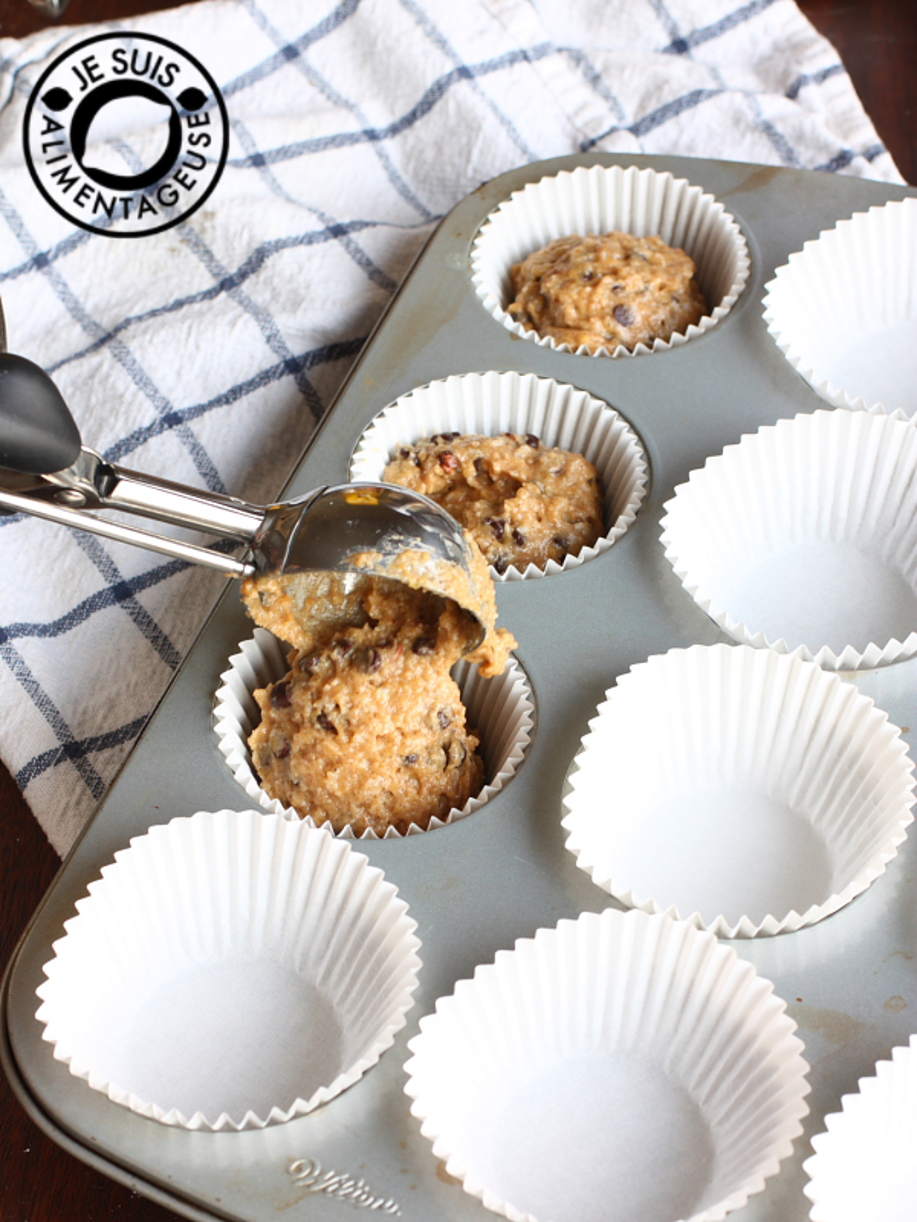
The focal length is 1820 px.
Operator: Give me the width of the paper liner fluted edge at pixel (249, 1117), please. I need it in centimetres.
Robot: Looks like 6.8 cm.
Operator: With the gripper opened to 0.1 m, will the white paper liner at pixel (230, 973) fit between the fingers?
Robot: yes
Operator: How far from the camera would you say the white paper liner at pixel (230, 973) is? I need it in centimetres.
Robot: Looks like 35.5 cm.
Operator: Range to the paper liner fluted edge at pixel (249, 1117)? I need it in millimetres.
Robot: About 318 mm from the camera.
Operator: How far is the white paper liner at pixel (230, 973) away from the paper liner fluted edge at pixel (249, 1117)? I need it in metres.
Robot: Close to 0.042 m.
